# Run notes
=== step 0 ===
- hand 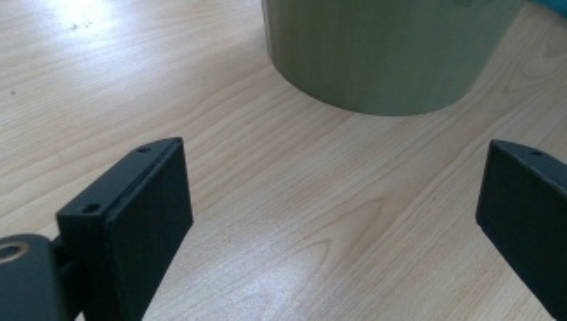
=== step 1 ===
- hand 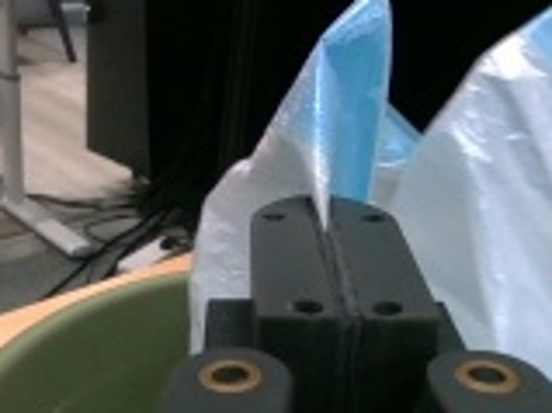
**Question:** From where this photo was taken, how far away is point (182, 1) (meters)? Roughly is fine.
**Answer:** Approx. 1.76m

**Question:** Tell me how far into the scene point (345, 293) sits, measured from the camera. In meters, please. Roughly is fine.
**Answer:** Approx. 0.09m

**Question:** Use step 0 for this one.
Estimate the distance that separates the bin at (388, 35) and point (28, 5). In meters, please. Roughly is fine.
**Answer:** Approx. 0.30m

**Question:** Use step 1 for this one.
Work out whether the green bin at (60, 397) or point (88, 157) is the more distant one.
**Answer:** Point (88, 157)

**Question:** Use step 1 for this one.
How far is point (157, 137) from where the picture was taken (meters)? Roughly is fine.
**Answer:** Approx. 1.94m

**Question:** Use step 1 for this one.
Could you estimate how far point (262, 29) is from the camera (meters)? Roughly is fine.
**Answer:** Approx. 1.62m

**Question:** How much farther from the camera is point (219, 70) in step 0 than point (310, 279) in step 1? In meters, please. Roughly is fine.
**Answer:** 0.18m

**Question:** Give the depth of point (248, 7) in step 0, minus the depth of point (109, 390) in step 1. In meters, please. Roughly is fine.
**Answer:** 0.06m

